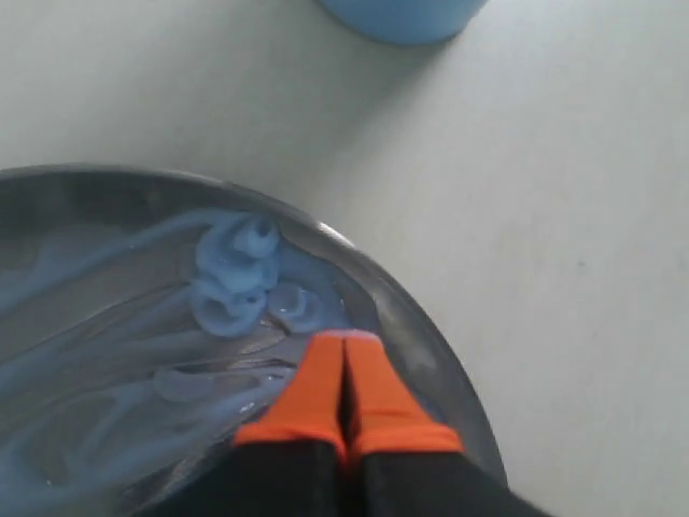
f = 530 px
> nearer the camera? the point at (45, 367) or the point at (685, 200)
Tell me briefly.
The nearer one is the point at (45, 367).
> nearer the camera? the point at (201, 465) or the point at (425, 460)
Tell me briefly.
The nearer one is the point at (425, 460).
> nearer the camera? the point at (170, 355) or the point at (489, 264)
Tell me briefly.
The nearer one is the point at (170, 355).
> The point at (650, 303) is less than 10 centimeters from camera, true? (yes/no)
no
